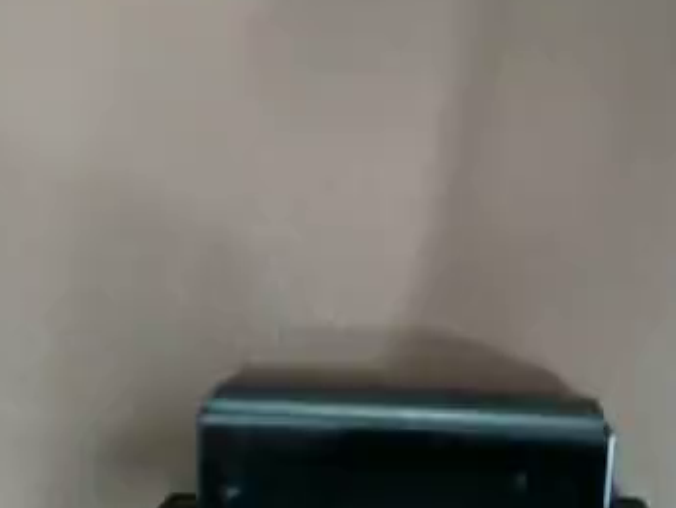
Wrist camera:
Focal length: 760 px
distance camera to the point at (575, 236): 13.6 cm
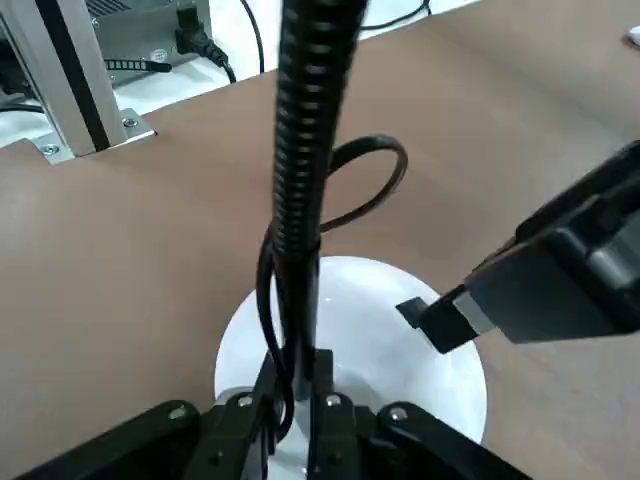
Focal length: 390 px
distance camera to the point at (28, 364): 19.1 cm
